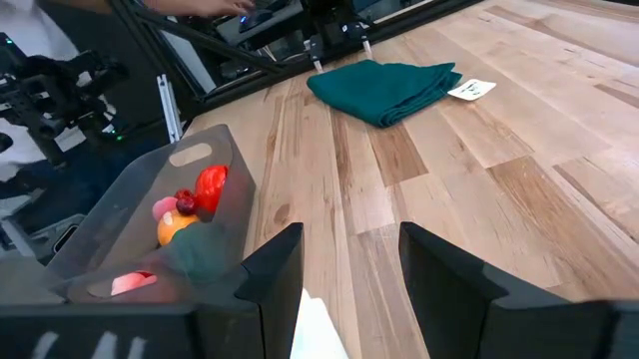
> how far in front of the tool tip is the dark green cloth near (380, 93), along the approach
around 37.6cm
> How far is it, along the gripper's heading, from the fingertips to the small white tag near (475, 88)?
around 30.8cm
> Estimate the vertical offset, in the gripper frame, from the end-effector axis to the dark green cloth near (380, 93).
0.9cm up
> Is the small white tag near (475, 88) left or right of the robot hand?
right
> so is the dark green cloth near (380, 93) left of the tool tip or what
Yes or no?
no
